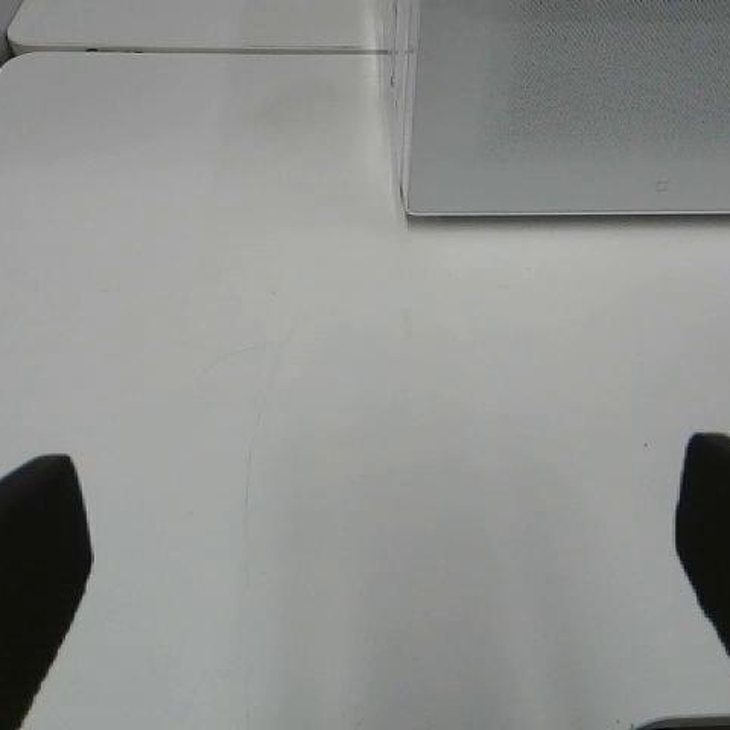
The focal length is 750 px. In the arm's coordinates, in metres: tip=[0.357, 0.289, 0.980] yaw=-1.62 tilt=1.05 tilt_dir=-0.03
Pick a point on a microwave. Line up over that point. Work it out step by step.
Microwave: pixel (534, 107)
Spot straight below the gripper: below the picture
Gap right in the picture ≈ 0.095 m
Gap up in the picture ≈ 0.358 m
Picture right, in the arm's axes = (cos(yaw), sin(yaw)) = (cos(-1.62), sin(-1.62)) = (-0.049, -0.999)
Picture up, in the arm's axes = (-sin(yaw), cos(yaw)) = (0.999, -0.049)
Move = gap right · picture right + gap up · picture up = 0.095 · (-0.049, -0.999) + 0.358 · (0.999, -0.049) = (0.353, -0.112) m
New position = tip + move = (0.357, 0.289) + (0.353, -0.112) = (0.710, 0.177) m
Length of the move = √(0.353² + (-0.112)²) = 0.370 m
Lined up to begin with (within 0.02 m)? 0.370 ≥ 0.02, so no
